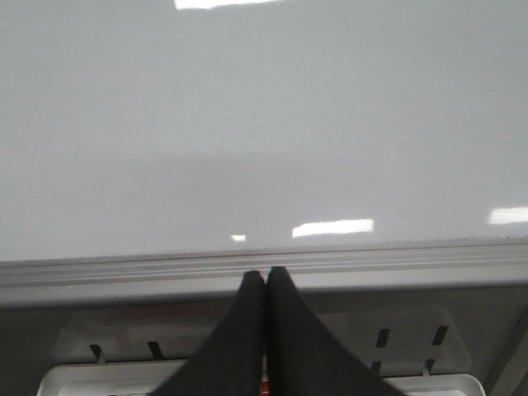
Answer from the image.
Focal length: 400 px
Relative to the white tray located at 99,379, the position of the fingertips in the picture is higher.
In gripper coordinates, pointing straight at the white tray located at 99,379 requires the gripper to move down.
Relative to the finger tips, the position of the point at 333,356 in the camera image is lower.
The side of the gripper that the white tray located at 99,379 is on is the left.
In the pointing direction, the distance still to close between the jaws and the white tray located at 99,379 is 0.129 meters.
